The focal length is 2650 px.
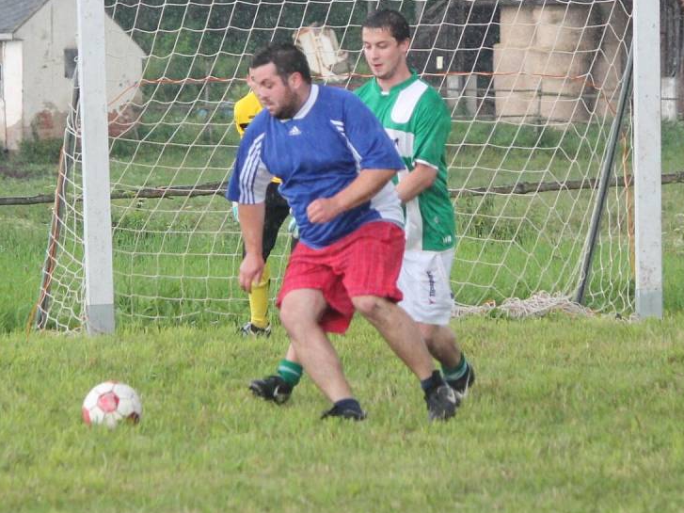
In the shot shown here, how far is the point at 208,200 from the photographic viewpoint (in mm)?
40712

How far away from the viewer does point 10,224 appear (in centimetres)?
2872

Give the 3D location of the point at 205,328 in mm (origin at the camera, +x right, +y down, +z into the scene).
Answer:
(-894, 469, 17354)

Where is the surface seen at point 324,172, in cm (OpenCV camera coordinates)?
(-8, -36, 1153)

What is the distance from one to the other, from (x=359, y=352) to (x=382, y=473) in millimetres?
5553

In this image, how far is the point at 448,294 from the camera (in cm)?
1260

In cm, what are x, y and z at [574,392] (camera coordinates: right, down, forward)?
(113, 66, 1285)

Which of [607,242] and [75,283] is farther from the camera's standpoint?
[607,242]

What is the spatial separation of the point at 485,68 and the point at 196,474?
5954cm

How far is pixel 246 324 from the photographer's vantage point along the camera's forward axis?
56.7 ft

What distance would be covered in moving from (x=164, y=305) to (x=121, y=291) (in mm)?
585

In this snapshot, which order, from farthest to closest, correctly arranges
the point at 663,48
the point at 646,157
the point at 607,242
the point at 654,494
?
the point at 663,48 → the point at 607,242 → the point at 646,157 → the point at 654,494

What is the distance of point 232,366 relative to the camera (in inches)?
569

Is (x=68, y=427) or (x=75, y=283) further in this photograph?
(x=75, y=283)

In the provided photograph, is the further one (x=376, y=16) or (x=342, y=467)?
(x=376, y=16)

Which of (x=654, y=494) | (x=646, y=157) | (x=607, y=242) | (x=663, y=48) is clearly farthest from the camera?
(x=663, y=48)

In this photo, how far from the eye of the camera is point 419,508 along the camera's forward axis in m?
8.81

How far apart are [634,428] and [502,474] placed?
1638mm

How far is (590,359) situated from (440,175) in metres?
2.49

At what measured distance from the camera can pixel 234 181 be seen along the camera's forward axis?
1186 centimetres

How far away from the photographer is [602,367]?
14.3m

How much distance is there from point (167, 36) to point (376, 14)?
780 inches

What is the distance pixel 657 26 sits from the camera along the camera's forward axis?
17.7 m
